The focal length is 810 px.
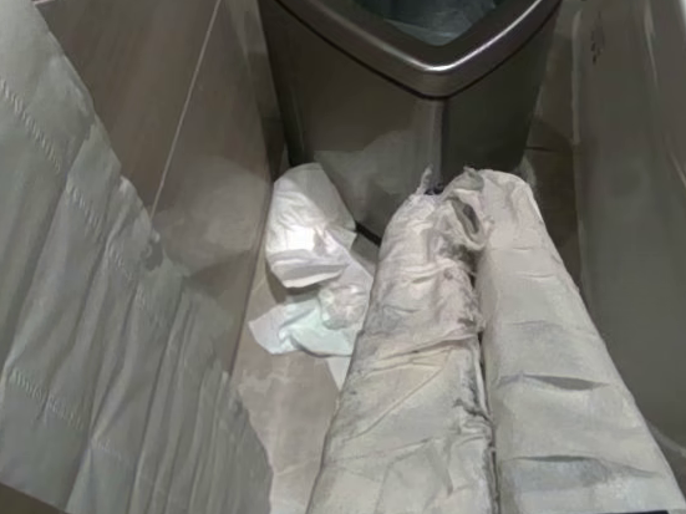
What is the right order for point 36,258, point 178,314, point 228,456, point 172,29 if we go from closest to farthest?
point 36,258 < point 178,314 < point 228,456 < point 172,29

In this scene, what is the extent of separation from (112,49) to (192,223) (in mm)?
195

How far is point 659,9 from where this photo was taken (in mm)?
453

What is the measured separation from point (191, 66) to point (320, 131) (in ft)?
0.60

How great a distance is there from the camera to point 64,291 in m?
0.23

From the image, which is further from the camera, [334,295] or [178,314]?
[334,295]

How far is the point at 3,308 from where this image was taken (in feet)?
0.66

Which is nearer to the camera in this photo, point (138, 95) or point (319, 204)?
point (138, 95)

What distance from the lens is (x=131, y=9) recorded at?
1.591ft

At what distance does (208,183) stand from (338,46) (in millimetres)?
154

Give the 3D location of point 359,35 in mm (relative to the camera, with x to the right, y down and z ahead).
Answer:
(14, -162, 590)

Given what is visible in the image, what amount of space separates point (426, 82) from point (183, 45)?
17.4 centimetres

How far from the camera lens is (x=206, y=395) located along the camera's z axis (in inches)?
15.37

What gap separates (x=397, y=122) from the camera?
0.64 meters

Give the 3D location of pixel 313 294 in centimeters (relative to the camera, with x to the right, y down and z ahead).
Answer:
(-2.7, 3.7, 81.2)

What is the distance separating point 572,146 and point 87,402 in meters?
0.78

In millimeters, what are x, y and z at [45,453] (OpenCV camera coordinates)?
(-83, 55, 233)

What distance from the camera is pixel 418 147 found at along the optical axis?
648 millimetres

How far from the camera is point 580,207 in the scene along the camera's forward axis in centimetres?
88.2

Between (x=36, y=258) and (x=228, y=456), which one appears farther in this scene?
(x=228, y=456)

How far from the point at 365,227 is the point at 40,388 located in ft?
2.06

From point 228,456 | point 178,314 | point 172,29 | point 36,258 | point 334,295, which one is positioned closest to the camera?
point 36,258

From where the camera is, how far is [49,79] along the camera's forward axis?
21.0cm
